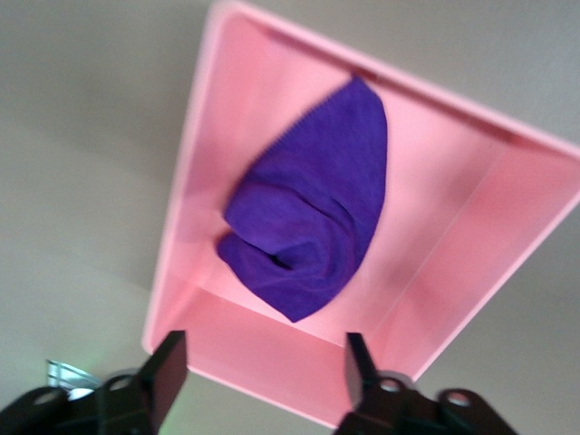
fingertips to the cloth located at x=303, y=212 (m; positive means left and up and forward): [-0.022, 0.047, 0.165]
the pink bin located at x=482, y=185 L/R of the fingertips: right
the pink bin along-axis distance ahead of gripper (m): 0.156
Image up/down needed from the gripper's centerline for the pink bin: up
